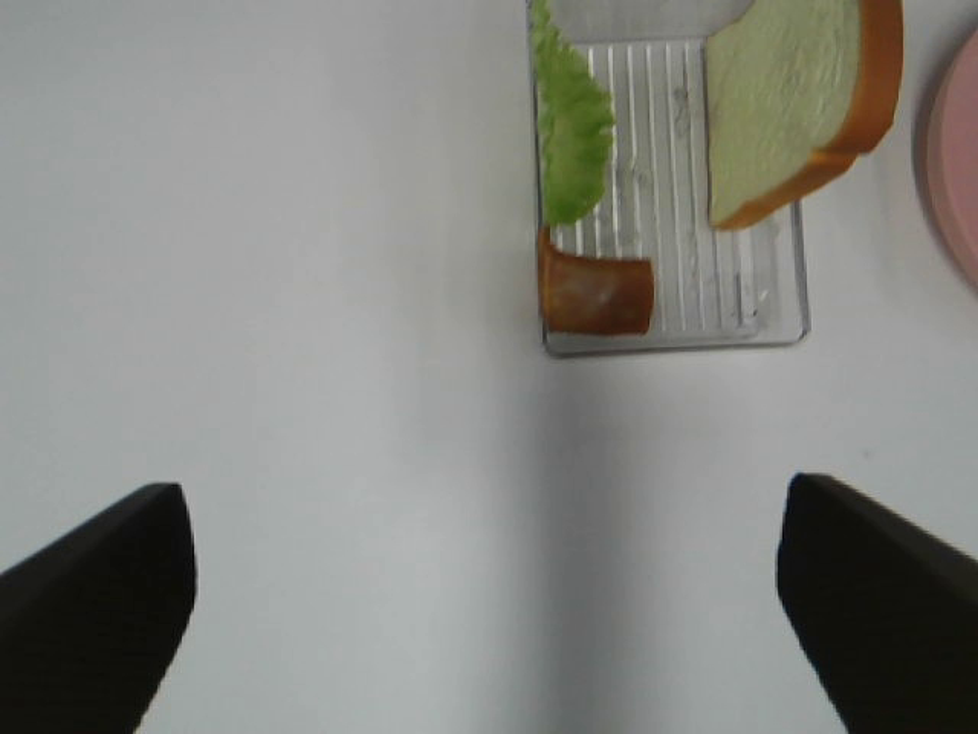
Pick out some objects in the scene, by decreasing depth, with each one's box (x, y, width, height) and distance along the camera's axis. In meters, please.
1. clear plastic tray: [544, 0, 264, 355], 0.423 m
2. green lettuce leaf: [530, 0, 84, 225], 0.414 m
3. brown food piece: [538, 228, 116, 108], 0.408 m
4. pink plate: [926, 34, 52, 250], 0.406 m
5. bread slice: [706, 0, 197, 229], 0.326 m
6. brown food piece: [715, 0, 188, 229], 0.287 m

